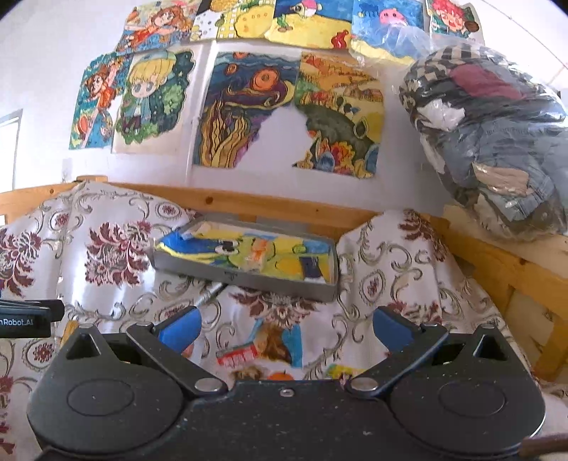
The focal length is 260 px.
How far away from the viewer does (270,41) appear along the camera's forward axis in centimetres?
63.3

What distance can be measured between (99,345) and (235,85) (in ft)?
2.61

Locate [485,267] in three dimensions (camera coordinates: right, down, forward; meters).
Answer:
(0.429, 0.050, 0.457)

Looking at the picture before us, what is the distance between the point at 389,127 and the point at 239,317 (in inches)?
26.19

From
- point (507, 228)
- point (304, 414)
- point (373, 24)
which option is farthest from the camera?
point (373, 24)

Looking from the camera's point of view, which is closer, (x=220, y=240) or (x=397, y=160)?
(x=220, y=240)

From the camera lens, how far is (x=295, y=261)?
602mm

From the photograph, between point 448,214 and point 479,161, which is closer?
point 479,161

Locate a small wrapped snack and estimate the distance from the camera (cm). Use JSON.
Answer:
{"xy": [257, 257], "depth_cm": 51.4}

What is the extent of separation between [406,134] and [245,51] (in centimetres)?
55.1

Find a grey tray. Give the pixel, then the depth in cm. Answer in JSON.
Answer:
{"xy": [249, 278], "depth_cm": 45.9}

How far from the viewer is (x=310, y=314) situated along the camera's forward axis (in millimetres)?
422

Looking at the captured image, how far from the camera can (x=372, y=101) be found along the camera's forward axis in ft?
2.22

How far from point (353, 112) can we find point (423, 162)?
265 millimetres

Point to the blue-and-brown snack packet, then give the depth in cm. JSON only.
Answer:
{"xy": [270, 342], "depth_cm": 37.9}

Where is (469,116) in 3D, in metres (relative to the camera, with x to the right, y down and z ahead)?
(0.355, -0.251, 0.383)

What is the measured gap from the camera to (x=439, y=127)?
46.5cm

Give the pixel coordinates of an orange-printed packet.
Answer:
[280, 375]

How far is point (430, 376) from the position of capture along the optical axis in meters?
0.06

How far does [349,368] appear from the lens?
1.122ft

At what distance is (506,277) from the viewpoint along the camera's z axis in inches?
15.31
